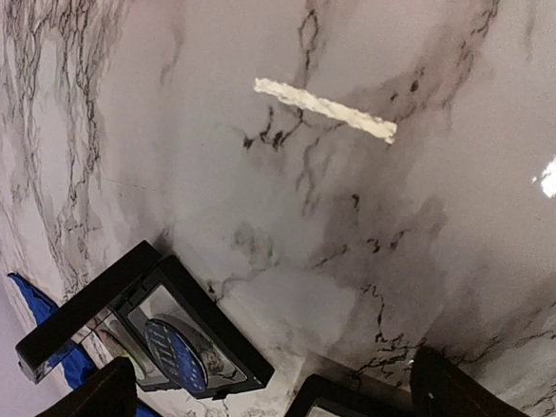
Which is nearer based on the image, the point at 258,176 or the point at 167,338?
the point at 258,176

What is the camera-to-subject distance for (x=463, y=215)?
0.073m

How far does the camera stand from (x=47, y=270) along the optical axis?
0.242 meters

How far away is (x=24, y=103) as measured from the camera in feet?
0.519

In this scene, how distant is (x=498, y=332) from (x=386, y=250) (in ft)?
0.148

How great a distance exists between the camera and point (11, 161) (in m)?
0.202

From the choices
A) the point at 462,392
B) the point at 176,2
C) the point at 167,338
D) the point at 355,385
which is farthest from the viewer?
the point at 167,338

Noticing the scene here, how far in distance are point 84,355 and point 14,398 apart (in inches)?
27.43

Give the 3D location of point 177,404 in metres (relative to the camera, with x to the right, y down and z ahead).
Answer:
(-0.076, 0.148, 0.210)

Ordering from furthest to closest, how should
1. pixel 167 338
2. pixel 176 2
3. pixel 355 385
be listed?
pixel 167 338 > pixel 355 385 > pixel 176 2

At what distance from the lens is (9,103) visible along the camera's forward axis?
0.566 feet

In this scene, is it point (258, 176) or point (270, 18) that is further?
point (258, 176)

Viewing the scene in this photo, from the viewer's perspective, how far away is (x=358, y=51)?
7.1cm

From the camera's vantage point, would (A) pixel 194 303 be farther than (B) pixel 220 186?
Yes

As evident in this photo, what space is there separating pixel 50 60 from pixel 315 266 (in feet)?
0.532

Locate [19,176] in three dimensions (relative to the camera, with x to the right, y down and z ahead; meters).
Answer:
(-0.203, -0.026, 0.201)

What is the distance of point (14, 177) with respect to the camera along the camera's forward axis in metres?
0.210

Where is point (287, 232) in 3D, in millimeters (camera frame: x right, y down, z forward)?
(3, 7, 100)

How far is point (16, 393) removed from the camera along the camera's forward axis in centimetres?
58.9

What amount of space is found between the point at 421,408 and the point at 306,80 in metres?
0.105

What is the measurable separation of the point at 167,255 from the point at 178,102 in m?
0.066

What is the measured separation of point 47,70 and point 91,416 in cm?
16.4

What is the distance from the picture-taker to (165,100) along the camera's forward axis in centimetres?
10.3
